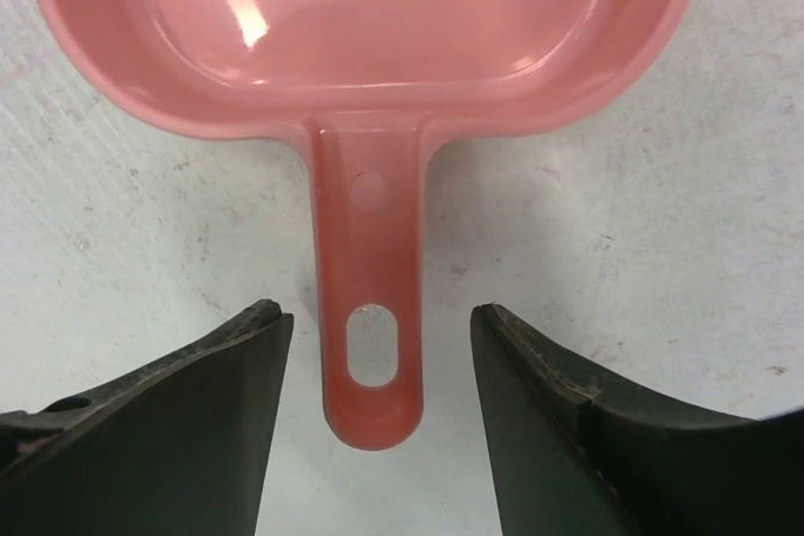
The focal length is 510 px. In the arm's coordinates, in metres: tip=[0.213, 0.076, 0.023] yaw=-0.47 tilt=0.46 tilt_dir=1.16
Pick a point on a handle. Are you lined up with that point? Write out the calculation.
Handle: at (368, 159)
Spot straight below the gripper: (379, 284)
Offset right in the image ≈ 0.000 m
Offset up in the image ≈ 0.049 m
Image right, in the arm's axes = (cos(yaw), sin(yaw)) = (cos(-0.47), sin(-0.47)) = (0.892, -0.453)
Image up, in the arm's axes = (-sin(yaw), cos(yaw)) = (0.453, 0.892)
Move = offset right × image right + offset up × image up = 0.000 × (0.892, -0.453) + 0.049 × (0.453, 0.892) = (0.022, 0.044) m
Goal = tip + move = (0.213, 0.076) + (0.022, 0.044) = (0.235, 0.120) m
Length of the move = √(0.022² + 0.044²) = 0.049 m
Lined up (within 0.02 m)? 0.049 ≥ 0.02, so no
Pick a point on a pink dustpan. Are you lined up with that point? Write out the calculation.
Pink dustpan: at (364, 65)
Spot straight below the gripper: (379, 284)
Offset right in the image ≈ -0.003 m
Offset up in the image ≈ 0.068 m
Image right, in the arm's axes = (cos(yaw), sin(yaw)) = (cos(-0.47), sin(-0.47)) = (0.892, -0.453)
Image up, in the arm's axes = (-sin(yaw), cos(yaw)) = (0.453, 0.892)
Move = offset right × image right + offset up × image up = -0.003 × (0.892, -0.453) + 0.068 × (0.453, 0.892) = (0.028, 0.062) m
Goal = tip + move = (0.213, 0.076) + (0.028, 0.062) = (0.241, 0.138) m
Length of the move = √(0.028² + 0.062²) = 0.068 m
Lined up (within 0.02 m)? 0.068 ≥ 0.02, so no
